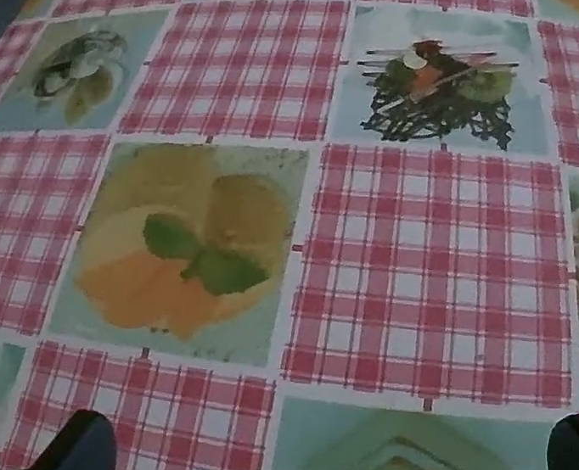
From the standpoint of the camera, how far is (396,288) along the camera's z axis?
221mm

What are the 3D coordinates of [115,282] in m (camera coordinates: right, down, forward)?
(-0.085, 0.022, 0.242)

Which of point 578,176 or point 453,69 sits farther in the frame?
point 453,69

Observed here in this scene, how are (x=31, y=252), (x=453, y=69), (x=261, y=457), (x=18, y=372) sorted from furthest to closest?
(x=453, y=69) → (x=31, y=252) → (x=18, y=372) → (x=261, y=457)

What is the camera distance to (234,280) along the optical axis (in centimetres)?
23.4

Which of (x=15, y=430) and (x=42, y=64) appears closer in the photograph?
(x=15, y=430)

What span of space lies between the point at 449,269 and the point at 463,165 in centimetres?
5.8

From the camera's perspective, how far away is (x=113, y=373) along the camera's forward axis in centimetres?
21.9

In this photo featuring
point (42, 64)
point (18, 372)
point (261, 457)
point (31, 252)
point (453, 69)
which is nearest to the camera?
point (261, 457)

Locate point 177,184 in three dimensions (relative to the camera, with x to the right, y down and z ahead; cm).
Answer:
(-5.8, -2.6, 26.5)

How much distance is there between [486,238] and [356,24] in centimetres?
16.6

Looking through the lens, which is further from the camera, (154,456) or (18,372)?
(18,372)

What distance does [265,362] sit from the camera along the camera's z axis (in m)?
0.212

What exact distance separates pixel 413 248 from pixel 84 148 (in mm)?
195

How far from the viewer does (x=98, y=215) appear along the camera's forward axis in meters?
0.264

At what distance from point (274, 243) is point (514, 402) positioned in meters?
0.127

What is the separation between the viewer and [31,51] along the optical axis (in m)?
0.354

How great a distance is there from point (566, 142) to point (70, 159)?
0.915ft

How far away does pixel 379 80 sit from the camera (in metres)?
0.284

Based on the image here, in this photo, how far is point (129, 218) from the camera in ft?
0.853

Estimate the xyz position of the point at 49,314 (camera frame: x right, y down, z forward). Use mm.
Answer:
(-120, 38, 239)

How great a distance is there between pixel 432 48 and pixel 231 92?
123mm

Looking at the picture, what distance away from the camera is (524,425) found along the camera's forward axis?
183 millimetres
